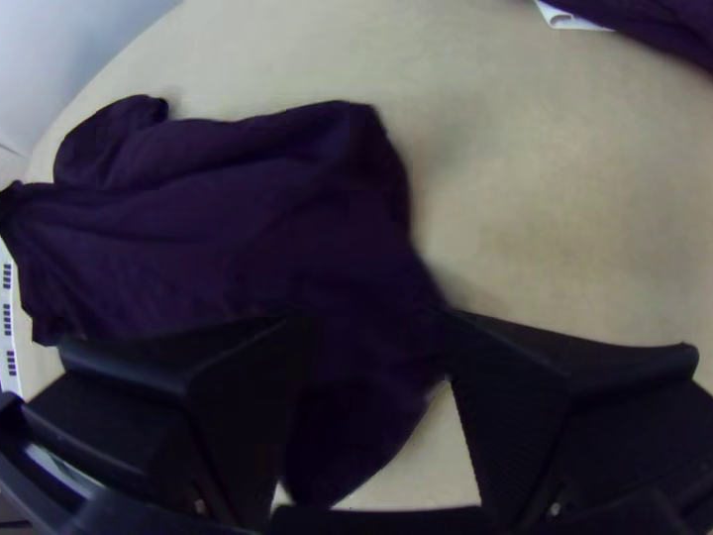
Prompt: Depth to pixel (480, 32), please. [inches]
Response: Its depth is about 6.7 in.

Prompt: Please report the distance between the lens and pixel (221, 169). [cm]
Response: It's roughly 19.8 cm from the lens.

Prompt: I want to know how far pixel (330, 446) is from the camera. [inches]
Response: The camera is 6.4 in from pixel (330, 446).

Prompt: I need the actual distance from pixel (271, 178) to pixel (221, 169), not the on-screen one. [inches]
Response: I'd say 1.6 in.

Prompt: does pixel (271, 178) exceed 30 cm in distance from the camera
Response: No.

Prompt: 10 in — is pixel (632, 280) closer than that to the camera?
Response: Yes.

